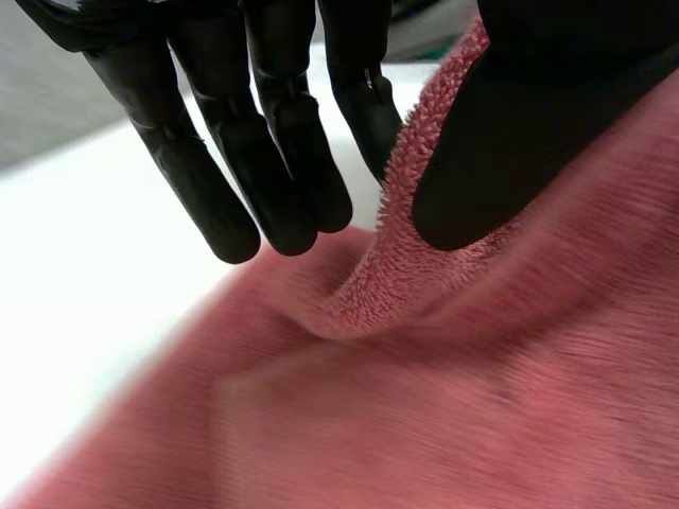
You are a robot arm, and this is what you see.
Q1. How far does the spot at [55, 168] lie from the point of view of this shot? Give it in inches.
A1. 19.4 inches.

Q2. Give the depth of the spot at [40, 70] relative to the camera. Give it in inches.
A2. 20.0 inches.

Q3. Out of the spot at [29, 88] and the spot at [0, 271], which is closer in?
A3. The spot at [0, 271].

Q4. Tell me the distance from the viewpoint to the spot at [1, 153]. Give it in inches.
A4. 19.6 inches.

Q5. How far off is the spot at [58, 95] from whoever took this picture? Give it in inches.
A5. 20.8 inches.

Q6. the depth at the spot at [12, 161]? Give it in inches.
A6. 19.9 inches.

